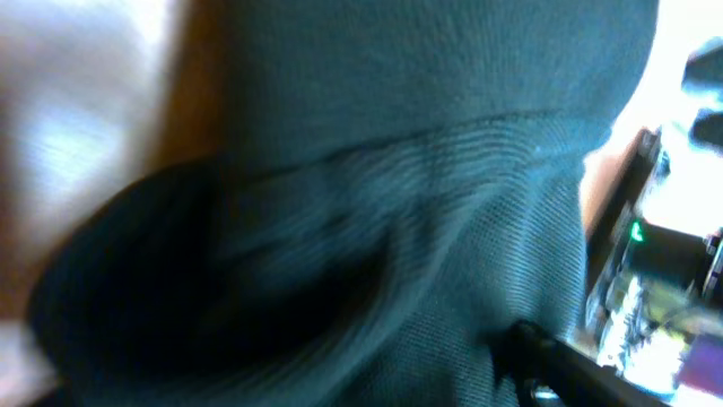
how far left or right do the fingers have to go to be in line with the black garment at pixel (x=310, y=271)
left by 1.1 centimetres
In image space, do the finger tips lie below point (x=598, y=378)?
no
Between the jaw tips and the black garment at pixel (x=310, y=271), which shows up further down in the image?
the jaw tips
